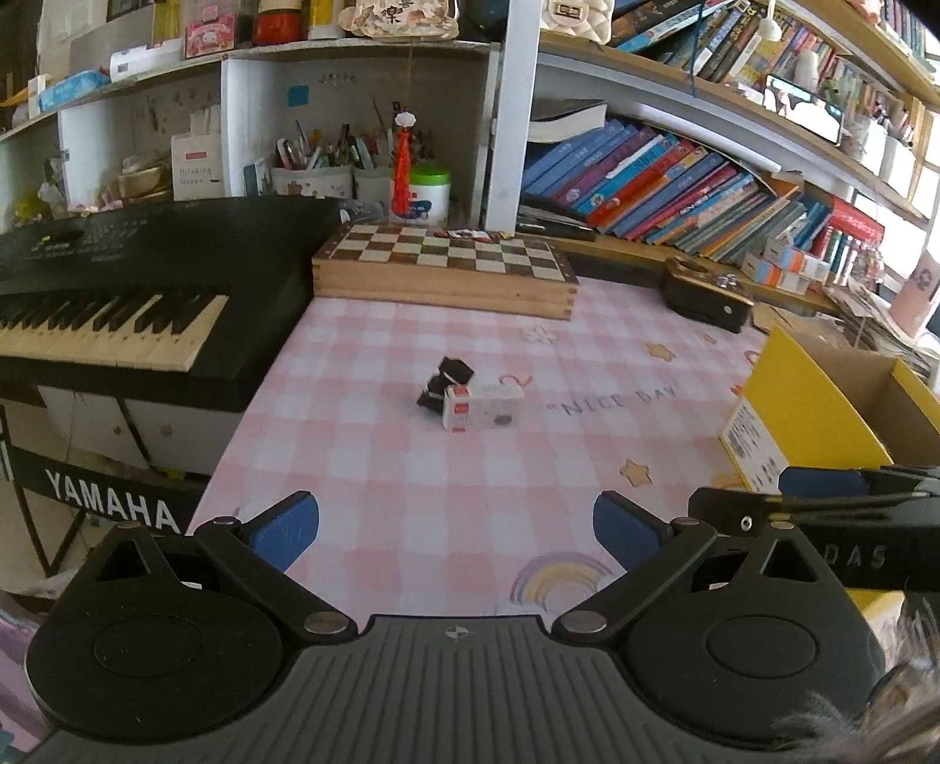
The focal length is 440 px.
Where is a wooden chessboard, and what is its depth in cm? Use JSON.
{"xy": [447, 268], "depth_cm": 43.9}
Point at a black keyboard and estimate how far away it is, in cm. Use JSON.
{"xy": [118, 306], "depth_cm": 38.8}
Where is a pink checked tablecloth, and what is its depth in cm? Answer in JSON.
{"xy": [382, 459], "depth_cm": 29.1}
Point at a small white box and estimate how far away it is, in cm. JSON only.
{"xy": [483, 407], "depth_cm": 30.9}
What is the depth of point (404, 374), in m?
0.36
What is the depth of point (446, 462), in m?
0.29
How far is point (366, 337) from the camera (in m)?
0.41
